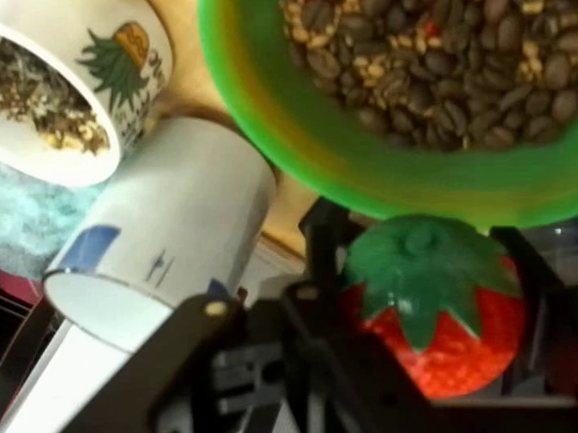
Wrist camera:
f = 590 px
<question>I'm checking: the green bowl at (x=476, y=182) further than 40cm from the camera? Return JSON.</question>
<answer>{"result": false}</answer>
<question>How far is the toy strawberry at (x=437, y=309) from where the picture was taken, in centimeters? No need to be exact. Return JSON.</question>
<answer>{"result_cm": 13}</answer>
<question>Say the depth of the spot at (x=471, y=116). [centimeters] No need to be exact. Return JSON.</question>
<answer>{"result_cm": 18}</answer>
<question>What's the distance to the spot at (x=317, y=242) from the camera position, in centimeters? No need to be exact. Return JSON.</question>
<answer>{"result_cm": 15}</answer>
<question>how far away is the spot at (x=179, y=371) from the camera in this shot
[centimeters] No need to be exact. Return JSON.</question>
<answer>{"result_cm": 10}</answer>
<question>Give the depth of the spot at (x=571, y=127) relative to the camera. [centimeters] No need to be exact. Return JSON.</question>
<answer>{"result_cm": 17}</answer>
